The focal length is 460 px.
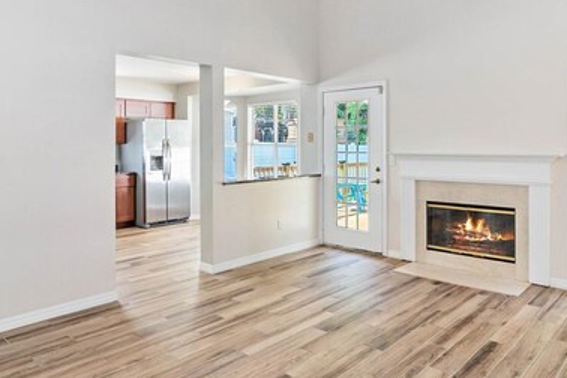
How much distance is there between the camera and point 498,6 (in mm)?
4325

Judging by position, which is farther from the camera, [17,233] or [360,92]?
[360,92]

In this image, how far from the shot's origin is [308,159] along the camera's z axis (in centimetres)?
617

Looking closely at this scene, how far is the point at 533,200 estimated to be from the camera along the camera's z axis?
4.33 meters

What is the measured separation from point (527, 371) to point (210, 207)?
3.15 metres

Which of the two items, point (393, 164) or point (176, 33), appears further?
point (393, 164)

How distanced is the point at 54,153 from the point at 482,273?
164 inches

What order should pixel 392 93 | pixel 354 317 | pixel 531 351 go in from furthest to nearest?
1. pixel 392 93
2. pixel 354 317
3. pixel 531 351

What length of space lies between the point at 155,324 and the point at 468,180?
3.28 metres

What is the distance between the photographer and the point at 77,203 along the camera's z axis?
3.86 metres

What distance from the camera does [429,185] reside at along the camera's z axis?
5063 mm

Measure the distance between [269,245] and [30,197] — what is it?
105 inches

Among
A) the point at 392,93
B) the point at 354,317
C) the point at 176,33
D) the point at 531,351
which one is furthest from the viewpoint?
the point at 392,93

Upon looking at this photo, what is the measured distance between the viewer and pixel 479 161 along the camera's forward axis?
15.1ft

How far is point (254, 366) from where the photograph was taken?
293cm

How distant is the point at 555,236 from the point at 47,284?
4.44m

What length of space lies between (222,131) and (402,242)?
2.41 metres

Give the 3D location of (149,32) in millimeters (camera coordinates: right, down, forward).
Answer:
(-1241, -1462, 4153)

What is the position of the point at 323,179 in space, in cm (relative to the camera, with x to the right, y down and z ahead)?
(54, -15, 610)

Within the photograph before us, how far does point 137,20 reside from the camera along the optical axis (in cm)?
406

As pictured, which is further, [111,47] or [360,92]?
[360,92]

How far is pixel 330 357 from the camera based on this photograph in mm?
3017

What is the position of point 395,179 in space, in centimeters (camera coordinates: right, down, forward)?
(133, -13, 538)
